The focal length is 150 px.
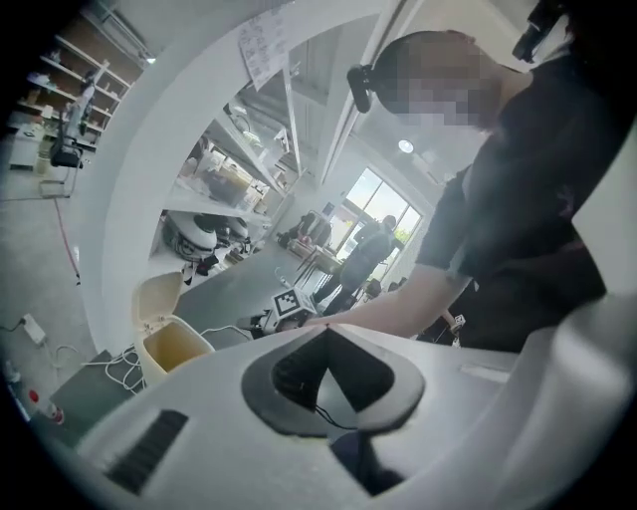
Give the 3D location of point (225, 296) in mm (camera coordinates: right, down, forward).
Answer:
(-892, 411, 1231)

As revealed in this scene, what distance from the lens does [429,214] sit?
19.363ft

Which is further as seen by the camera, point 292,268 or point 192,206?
point 292,268

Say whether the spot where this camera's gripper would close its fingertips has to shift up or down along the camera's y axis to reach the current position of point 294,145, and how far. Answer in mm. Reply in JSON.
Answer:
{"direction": "up", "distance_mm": 1160}

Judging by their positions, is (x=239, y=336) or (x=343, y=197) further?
(x=343, y=197)

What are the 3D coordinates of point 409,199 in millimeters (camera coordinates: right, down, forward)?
(3814, -2278, 5790)

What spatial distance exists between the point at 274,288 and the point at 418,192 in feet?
22.68

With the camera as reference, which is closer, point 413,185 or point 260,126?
point 260,126

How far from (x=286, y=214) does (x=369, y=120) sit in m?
4.54

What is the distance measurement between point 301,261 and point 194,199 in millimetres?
3695

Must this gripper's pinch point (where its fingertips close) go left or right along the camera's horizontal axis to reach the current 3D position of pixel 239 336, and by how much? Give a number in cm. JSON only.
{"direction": "left", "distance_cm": 60.7}

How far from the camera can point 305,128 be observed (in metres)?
2.80

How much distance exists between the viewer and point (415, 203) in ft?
19.09

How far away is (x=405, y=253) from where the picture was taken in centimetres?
626.3

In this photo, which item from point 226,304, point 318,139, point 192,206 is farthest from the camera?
point 318,139

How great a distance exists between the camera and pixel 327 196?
18.449 feet

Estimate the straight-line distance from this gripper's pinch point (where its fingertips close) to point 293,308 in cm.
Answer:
22.4

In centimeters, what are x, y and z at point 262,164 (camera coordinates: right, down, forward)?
(-47.6, -70.4, 106.7)

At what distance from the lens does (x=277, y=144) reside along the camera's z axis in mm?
1057

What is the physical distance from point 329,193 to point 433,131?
4075 mm

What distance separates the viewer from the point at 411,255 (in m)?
6.28

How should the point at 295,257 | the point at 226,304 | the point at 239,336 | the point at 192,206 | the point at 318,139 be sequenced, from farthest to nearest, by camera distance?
1. the point at 295,257
2. the point at 318,139
3. the point at 226,304
4. the point at 239,336
5. the point at 192,206

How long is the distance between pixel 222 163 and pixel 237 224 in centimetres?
66.9

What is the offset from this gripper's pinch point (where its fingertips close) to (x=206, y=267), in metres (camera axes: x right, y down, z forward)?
(-0.858, 0.060, 0.843)

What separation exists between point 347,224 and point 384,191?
219.3cm

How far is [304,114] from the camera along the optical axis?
2.28 meters

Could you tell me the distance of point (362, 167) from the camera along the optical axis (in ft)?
18.03
